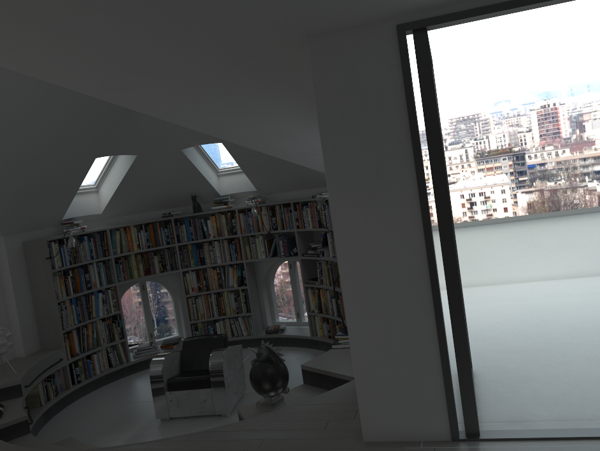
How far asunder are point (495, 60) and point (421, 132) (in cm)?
335

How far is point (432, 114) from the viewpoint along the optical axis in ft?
10.4

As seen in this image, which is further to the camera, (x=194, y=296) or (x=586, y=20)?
(x=586, y=20)

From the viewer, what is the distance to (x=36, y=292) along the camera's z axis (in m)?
7.00

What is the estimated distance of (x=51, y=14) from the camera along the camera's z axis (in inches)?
119

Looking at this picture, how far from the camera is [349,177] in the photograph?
3.30 meters

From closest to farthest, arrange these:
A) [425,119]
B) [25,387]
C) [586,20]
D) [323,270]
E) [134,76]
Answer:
[425,119] → [134,76] → [25,387] → [323,270] → [586,20]

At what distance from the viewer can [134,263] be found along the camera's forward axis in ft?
26.1

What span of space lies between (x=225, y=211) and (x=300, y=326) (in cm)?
202

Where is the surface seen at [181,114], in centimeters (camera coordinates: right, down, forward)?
(-86, -81, 409)

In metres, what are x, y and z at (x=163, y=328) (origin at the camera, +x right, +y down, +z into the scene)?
(-6.08, 4.59, 25.22)

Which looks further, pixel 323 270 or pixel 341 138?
pixel 323 270

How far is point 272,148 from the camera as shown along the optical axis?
4686 millimetres

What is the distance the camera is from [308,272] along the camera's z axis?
25.5ft

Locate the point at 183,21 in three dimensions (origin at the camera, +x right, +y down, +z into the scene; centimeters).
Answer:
(-65, -113, 311)

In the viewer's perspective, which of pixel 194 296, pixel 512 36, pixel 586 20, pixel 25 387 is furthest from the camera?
pixel 512 36

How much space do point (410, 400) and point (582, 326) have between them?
2419mm

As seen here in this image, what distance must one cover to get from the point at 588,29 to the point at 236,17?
55.9 feet

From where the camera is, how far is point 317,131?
441cm

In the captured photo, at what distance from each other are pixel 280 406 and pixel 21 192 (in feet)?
12.1

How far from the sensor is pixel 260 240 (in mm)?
8071

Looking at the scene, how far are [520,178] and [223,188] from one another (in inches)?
525

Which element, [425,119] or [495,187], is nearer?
[425,119]
